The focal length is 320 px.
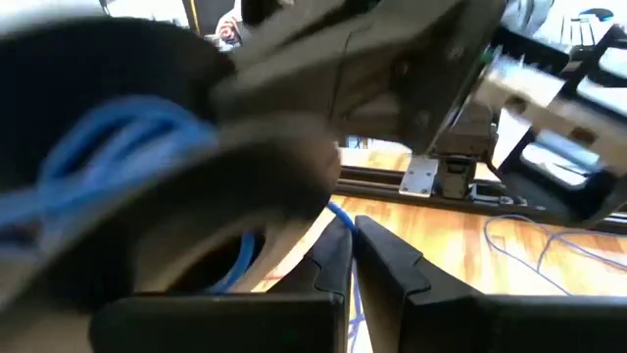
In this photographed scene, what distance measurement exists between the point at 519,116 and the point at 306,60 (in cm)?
8.0

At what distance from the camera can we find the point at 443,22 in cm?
10.3

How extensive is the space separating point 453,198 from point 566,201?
0.390 m

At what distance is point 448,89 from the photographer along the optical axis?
0.113m

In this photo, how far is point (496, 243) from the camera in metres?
0.418

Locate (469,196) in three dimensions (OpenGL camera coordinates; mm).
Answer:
(235, -26, -483)

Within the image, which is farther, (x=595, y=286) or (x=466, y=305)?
(x=595, y=286)

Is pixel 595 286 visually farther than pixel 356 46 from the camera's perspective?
Yes

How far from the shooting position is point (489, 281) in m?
0.371

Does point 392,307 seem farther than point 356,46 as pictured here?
No

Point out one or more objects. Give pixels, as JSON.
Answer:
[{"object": "single blue strand", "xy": [342, 213]}]

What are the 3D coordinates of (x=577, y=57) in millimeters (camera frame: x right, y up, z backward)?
(84, 39, -101)

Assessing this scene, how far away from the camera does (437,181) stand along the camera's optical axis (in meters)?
0.513

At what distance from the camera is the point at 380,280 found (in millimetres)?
70

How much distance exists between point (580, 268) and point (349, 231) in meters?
0.423

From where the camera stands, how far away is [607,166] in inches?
4.22

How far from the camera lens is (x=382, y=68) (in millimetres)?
104

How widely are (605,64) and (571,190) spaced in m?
0.046
